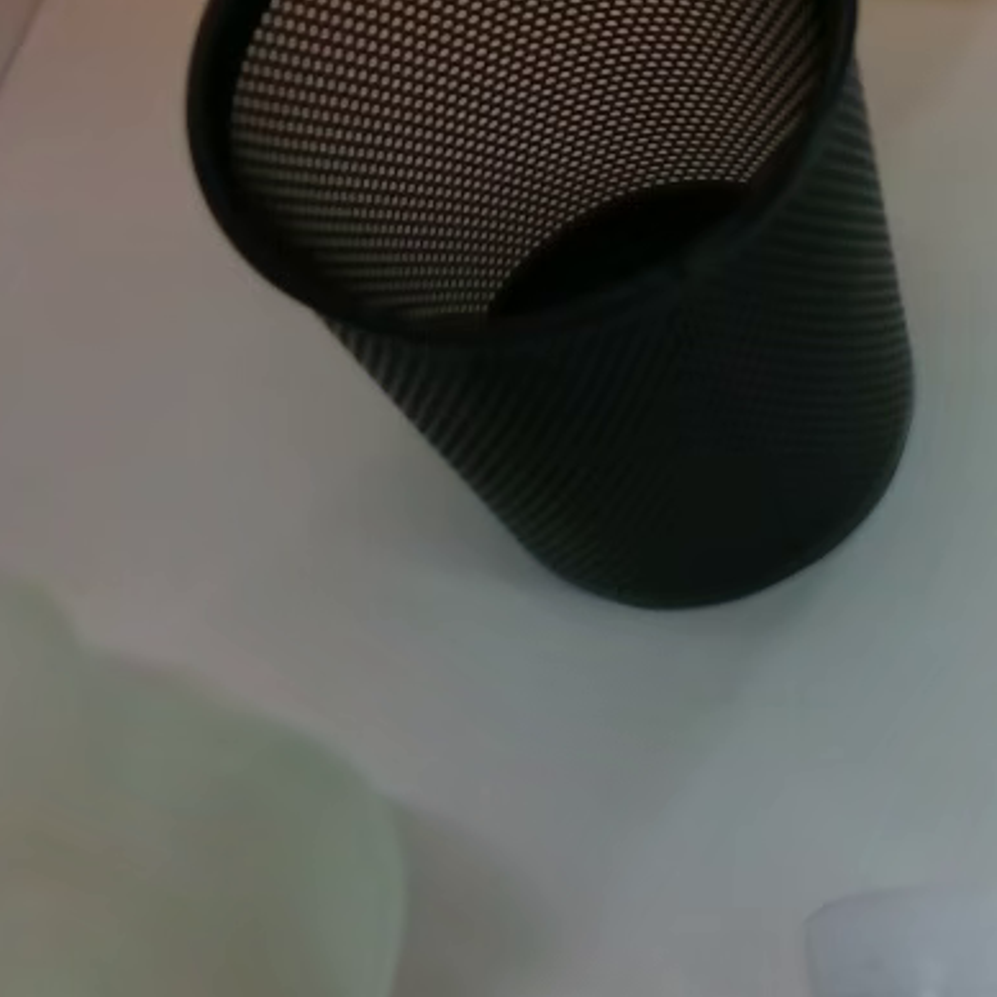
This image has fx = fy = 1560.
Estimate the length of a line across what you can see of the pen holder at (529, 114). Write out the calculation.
Real size ~ 7.7 cm
Opposite edges: (240, 248), (872, 159)
Apparent size = sqrt((872 - 240)**2 + (248 - 159)**2) = 638 px
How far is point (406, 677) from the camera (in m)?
0.266
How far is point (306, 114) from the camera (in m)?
0.215
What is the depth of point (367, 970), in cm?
20.4
